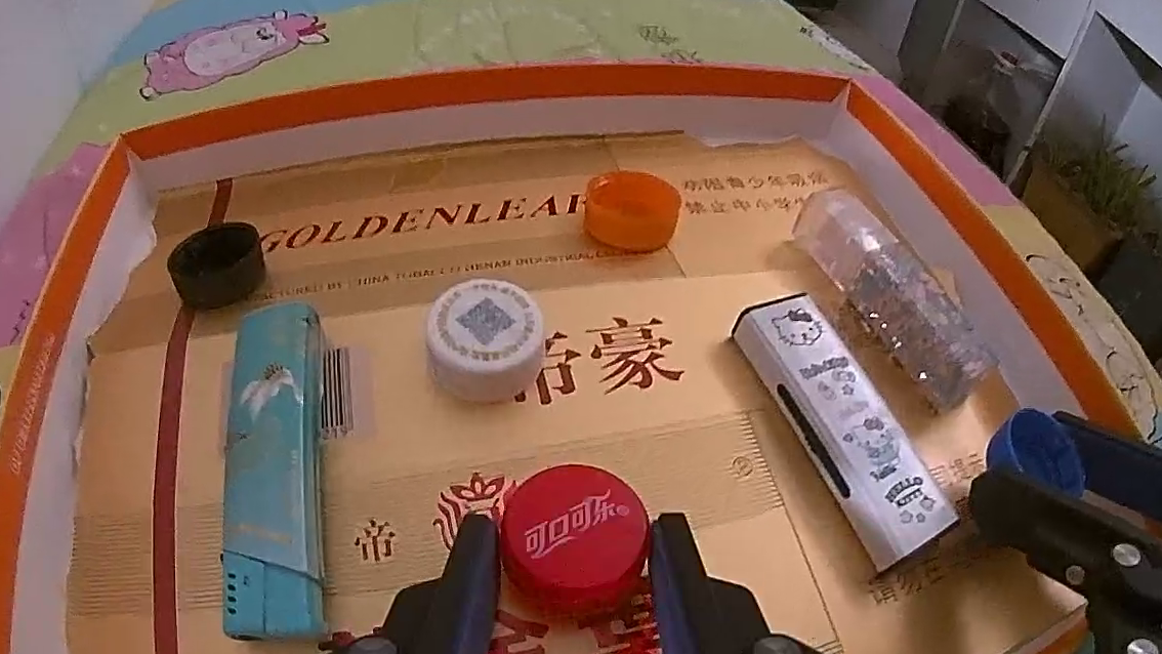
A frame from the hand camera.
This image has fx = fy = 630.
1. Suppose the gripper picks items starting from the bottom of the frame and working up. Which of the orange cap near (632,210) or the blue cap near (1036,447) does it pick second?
The orange cap.
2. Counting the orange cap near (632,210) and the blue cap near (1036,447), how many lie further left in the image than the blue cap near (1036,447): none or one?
One.
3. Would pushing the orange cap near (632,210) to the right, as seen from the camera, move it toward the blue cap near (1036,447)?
Yes.
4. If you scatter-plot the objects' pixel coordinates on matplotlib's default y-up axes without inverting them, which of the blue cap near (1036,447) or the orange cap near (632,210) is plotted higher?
The blue cap.
